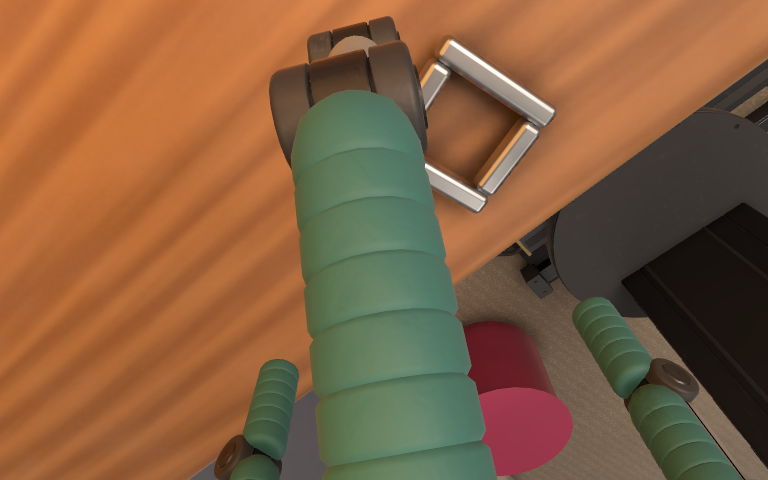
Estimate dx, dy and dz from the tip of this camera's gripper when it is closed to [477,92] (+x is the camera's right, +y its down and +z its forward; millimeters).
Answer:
(28, -71, 28)

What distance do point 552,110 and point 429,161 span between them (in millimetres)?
52

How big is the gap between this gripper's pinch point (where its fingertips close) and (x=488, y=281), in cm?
113.5

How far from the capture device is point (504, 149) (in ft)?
0.662

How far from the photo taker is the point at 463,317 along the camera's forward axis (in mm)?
1333

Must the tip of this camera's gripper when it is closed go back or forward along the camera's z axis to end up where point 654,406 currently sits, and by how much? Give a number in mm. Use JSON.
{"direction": "back", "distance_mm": 35}

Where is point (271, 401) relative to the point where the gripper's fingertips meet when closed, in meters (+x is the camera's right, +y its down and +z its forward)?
(-0.051, 0.048, -0.001)

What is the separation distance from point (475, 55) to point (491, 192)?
57 mm

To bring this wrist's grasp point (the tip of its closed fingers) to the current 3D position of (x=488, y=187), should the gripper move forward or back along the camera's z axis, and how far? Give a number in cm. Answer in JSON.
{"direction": "forward", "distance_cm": 3.3}

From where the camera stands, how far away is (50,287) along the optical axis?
24.5cm

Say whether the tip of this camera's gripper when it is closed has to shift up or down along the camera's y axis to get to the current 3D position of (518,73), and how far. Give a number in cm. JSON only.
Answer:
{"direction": "up", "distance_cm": 7.8}

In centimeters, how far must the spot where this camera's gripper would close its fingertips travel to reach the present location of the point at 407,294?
13.1

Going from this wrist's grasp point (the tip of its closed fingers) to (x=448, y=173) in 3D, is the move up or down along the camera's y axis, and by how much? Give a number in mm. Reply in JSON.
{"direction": "up", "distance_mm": 38}

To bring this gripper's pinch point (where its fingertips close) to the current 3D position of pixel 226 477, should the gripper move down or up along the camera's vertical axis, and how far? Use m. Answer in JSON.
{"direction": "down", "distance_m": 0.066}

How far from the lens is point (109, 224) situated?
9.00 inches

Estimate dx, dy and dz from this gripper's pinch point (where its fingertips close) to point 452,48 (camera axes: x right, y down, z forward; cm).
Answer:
(1.5, -8.0, 0.5)

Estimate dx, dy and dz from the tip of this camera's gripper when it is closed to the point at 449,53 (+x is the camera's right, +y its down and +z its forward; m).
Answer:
(0.014, -0.079, 0.006)

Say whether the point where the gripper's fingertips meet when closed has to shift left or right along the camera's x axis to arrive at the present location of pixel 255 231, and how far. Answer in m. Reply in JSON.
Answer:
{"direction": "left", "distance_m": 0.072}

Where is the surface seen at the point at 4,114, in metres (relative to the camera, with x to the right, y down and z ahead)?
(-0.157, -0.052, 0.202)

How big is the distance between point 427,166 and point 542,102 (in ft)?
0.168
